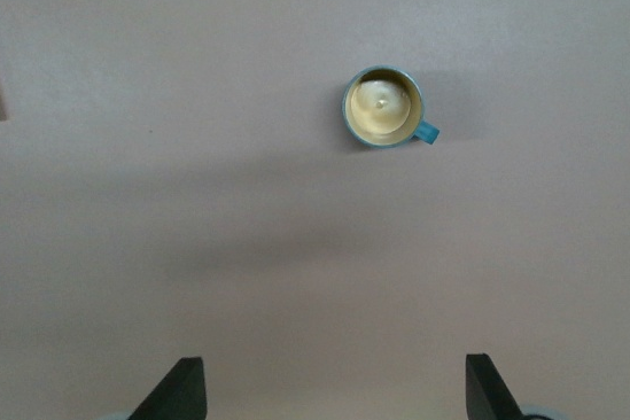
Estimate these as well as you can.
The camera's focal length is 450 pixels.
Q1. Relative to the TCP, is the handle at (426, 132) off to the right?
A1. Yes.

Q2. Would the gripper still be short of the handle at (426, 132) after advancing 20 cm in the direction it points?
A2. Yes.

Q3. Is the cup at (382, 106) to your left, gripper-wise?
A3. No.

Q4. Please tell me how far I should go up or down in the gripper frame to center on the handle at (426, 132). Tell me briefly.
A4. 9.7 cm up.

